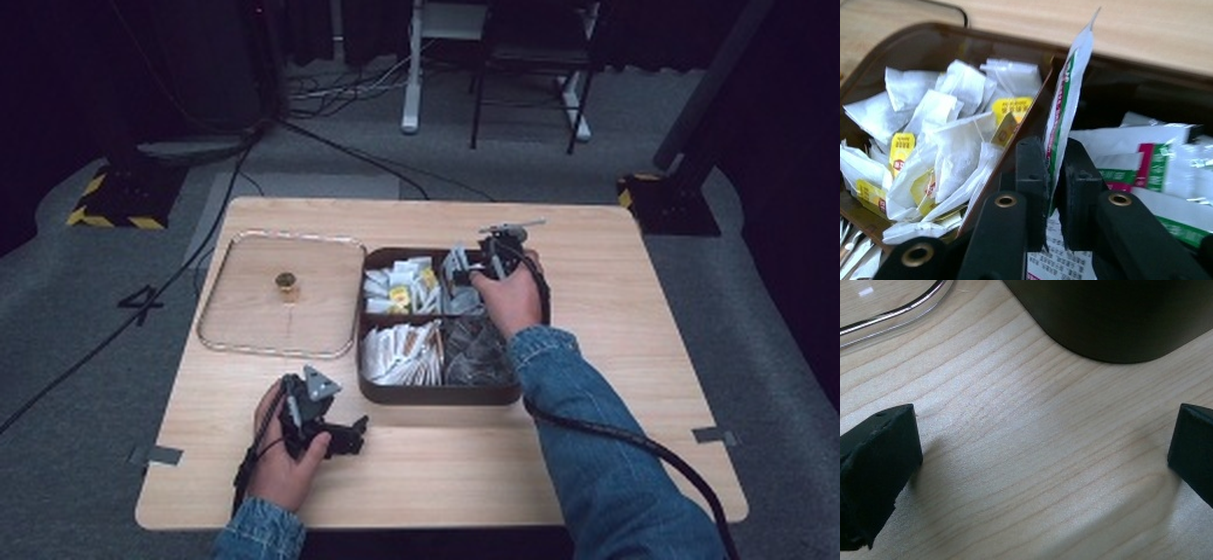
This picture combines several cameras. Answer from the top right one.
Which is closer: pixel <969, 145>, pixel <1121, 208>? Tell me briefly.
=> Pixel <1121, 208>, by the look of it.
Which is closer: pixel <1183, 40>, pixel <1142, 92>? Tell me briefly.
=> Pixel <1142, 92>, by the look of it.
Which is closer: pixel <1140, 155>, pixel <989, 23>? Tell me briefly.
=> Pixel <1140, 155>, by the look of it.
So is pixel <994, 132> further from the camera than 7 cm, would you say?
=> yes
